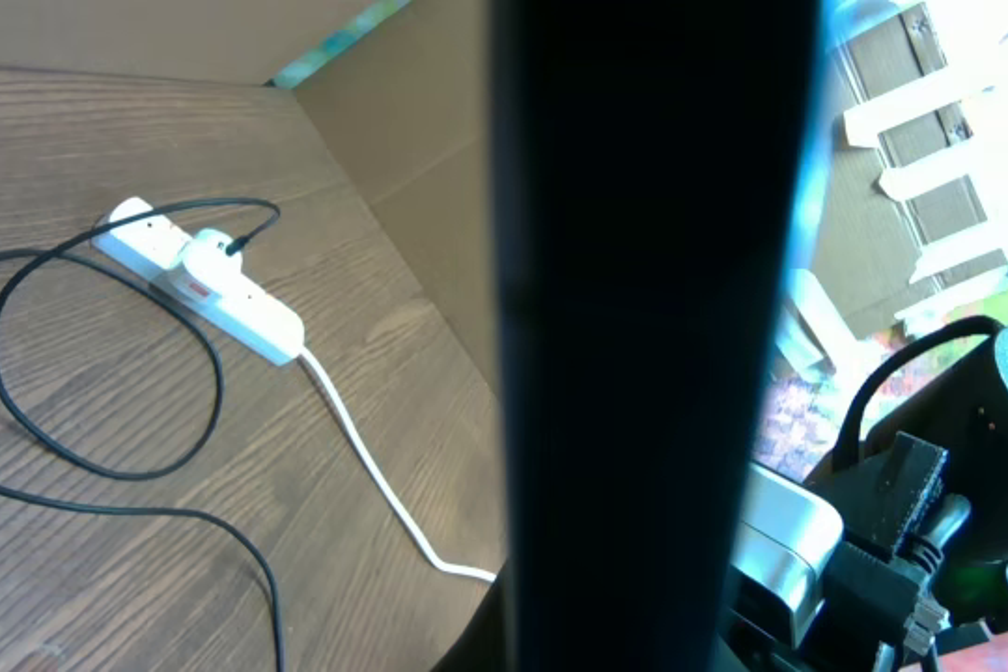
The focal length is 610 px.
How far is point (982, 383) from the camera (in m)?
0.171
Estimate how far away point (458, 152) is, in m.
0.981
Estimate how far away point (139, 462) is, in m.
0.459
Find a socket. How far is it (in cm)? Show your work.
Location: (174, 260)
Edges: (131, 223), (302, 333)
Size in pixels = sqrt((302 - 131)^2 + (333 - 223)^2) = 203 px
Physical size: about 18.5 cm
Depth = focal length * physical size / size in pixels = 610 * 18.5 / 203 = 55.6 cm
